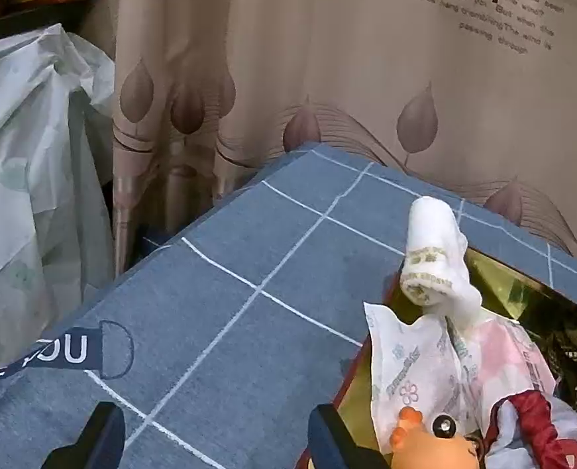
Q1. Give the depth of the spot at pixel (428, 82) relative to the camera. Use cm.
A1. 44.3 cm

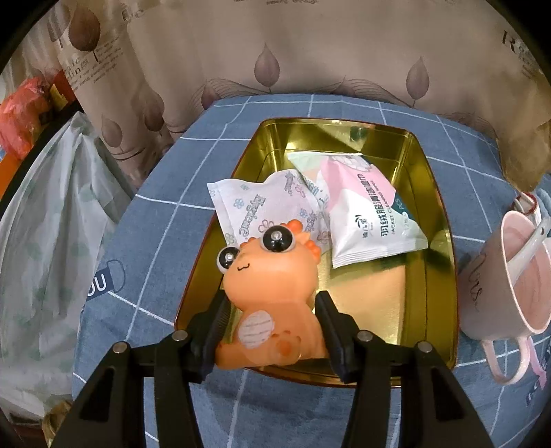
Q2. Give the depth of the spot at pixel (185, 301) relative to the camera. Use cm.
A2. 12.3 cm

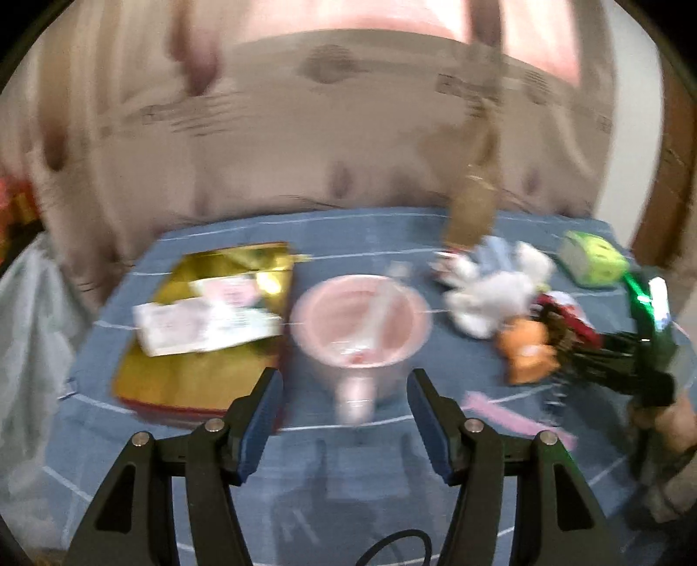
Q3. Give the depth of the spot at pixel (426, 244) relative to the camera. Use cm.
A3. 41.6 cm

